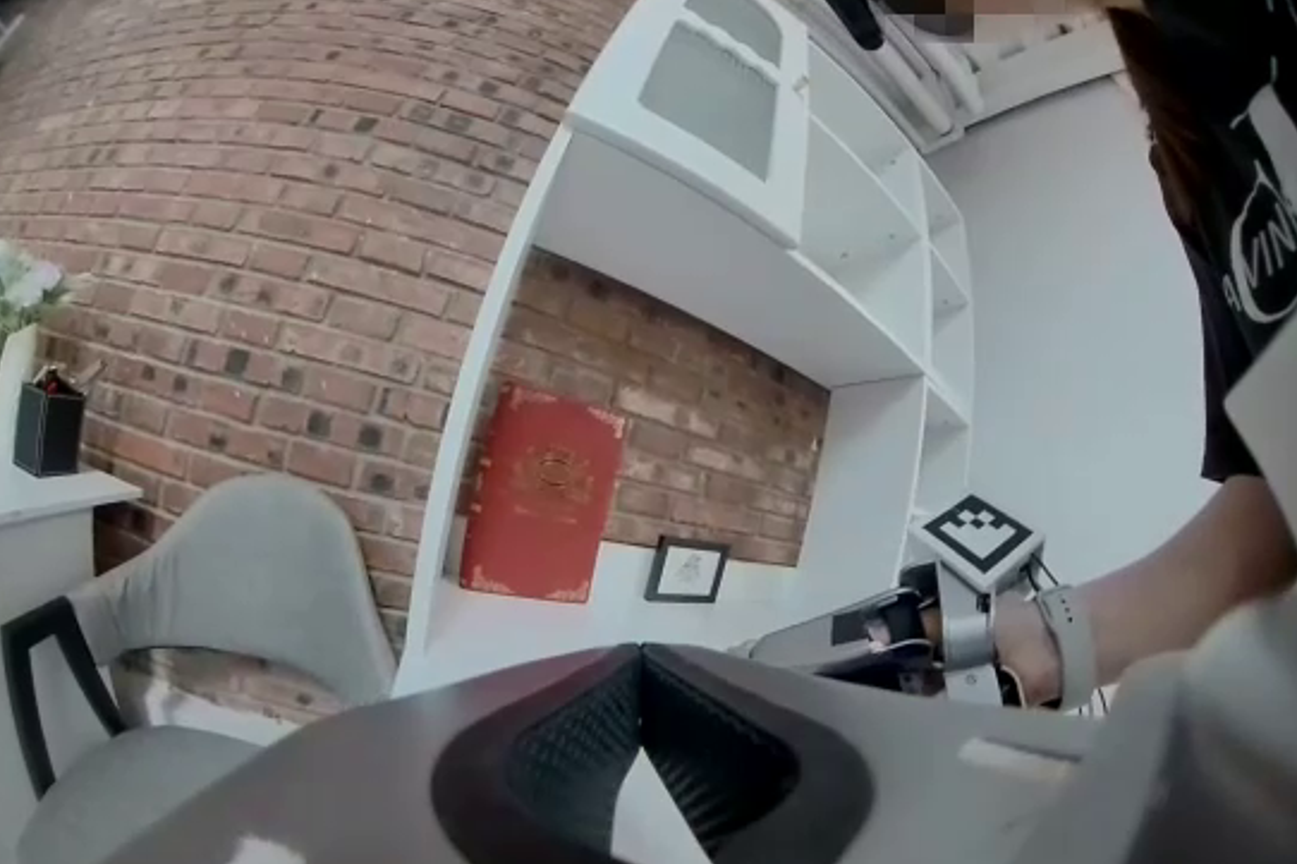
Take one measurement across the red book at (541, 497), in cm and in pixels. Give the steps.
Real span ~ 17.5 cm
Opposite edges: (477, 483), (605, 512)
Apparent span = sqrt((605 - 477)**2 + (512 - 483)**2) = 131 px
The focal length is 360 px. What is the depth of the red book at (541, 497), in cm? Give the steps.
Distance from the camera = focal length * real span / apparent span = 360 * 17.5 / 131 = 48.1 cm
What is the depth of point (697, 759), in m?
0.078
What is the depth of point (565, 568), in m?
0.480
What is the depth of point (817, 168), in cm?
52.7
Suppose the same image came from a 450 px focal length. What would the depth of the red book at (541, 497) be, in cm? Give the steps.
Distance from the camera = focal length * real span / apparent span = 450 * 17.5 / 131 = 60.1 cm
